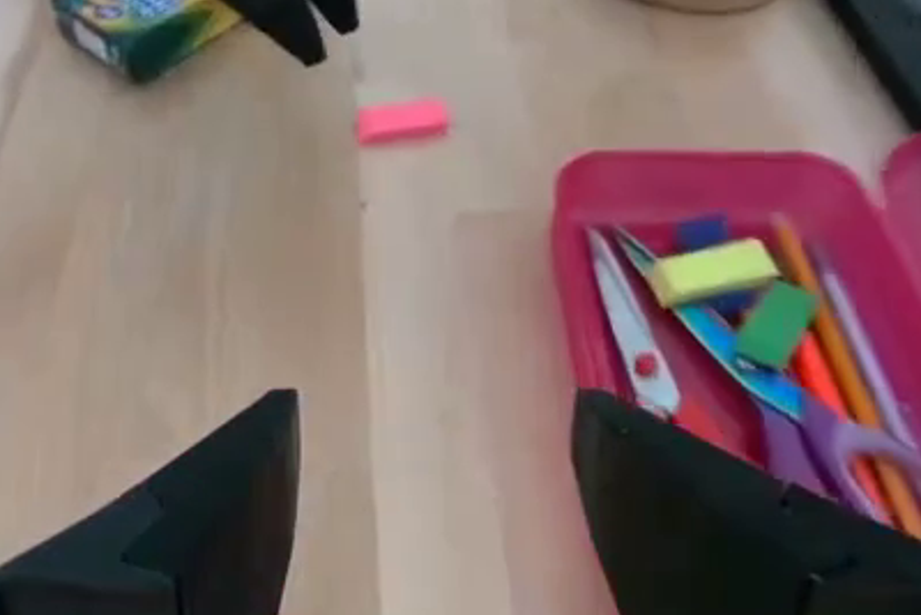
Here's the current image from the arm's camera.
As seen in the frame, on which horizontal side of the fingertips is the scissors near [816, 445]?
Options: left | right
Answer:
right
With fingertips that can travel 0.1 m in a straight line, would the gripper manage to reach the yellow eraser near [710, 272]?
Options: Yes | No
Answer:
No
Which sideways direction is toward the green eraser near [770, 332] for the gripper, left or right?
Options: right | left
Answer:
right
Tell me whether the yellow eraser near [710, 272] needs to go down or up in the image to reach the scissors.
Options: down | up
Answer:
down
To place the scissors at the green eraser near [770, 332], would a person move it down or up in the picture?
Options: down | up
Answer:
up
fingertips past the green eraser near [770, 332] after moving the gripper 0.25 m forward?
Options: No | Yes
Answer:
Yes
